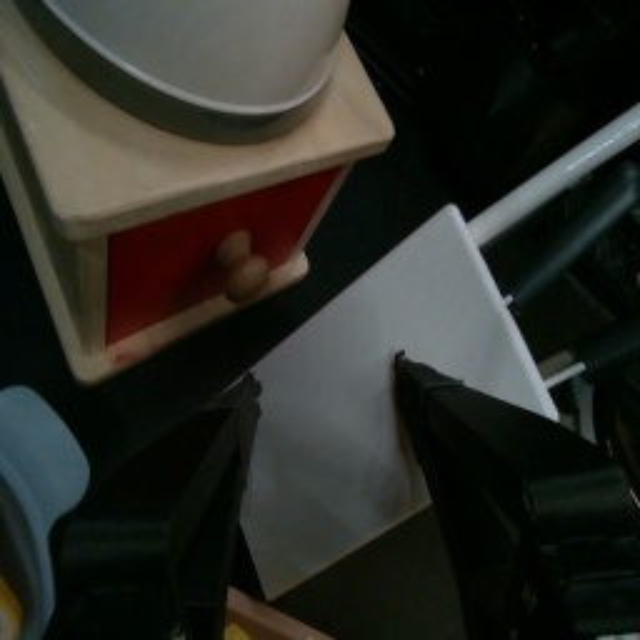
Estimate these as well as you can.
1. how far between the red-drawered grinder @ <176, 176> and the spot at pixel <548, 43>
(in cm)
37.7
2. Quick one: the red-drawered grinder @ <176, 176> or the spot at pixel <548, 43>, which is farther out from the camera?
spot at pixel <548, 43>
3. how far away is the spot at pixel <373, 238> from the spot at pixel <206, 301>
(in cm)
15.1
4. Is it the spot at pixel <373, 238> or the spot at pixel <206, 301> that's closer to the camera?
spot at pixel <206, 301>
5. distance camera the spot at pixel <46, 121>
(in cm)
11.0
